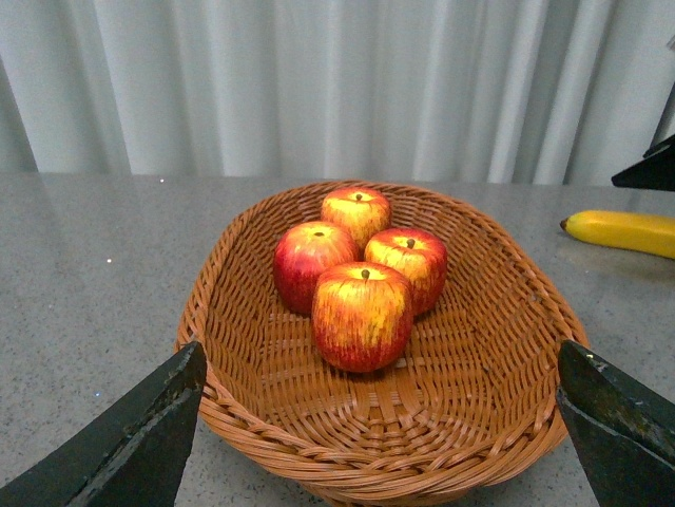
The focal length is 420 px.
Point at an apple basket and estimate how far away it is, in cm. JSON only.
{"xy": [454, 419], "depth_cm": 24.9}
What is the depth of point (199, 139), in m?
0.683
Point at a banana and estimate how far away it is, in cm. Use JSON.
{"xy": [645, 232], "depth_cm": 44.9}
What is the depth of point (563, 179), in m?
0.679
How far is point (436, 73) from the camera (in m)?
0.586
